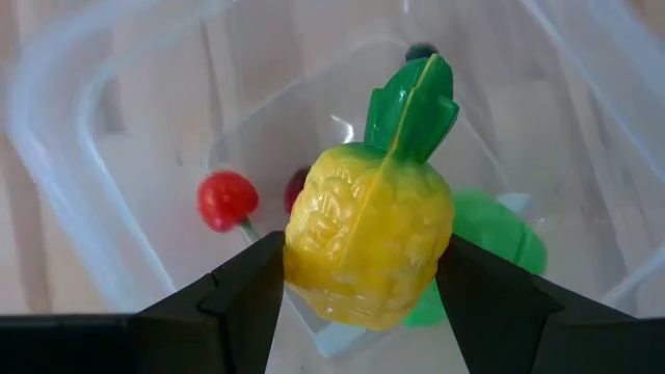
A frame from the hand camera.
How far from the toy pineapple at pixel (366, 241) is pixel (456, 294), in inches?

1.2 in

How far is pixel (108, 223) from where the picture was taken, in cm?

15.6 cm

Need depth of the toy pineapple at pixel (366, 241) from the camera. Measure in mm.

82 mm

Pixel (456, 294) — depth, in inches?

3.5 in

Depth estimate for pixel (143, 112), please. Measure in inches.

6.4 in

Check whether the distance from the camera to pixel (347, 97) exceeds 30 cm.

No

